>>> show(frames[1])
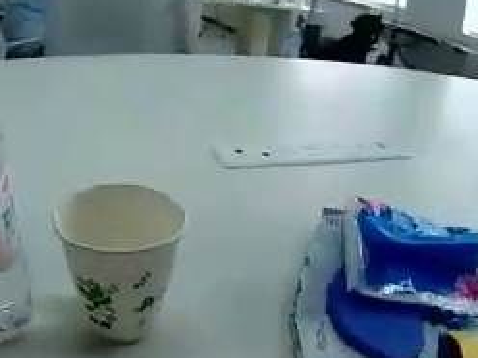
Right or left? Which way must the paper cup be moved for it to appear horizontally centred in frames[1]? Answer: Right.
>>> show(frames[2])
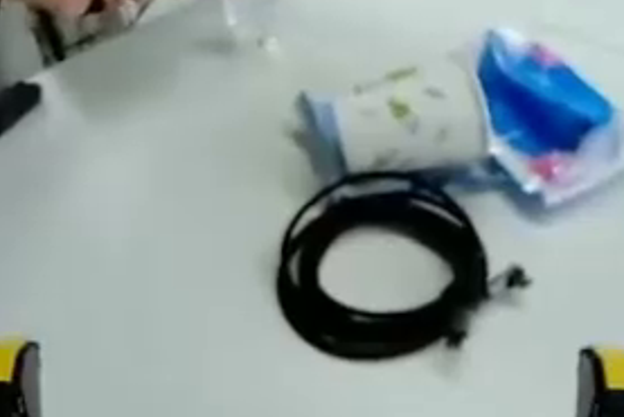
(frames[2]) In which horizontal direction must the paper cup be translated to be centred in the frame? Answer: Left.
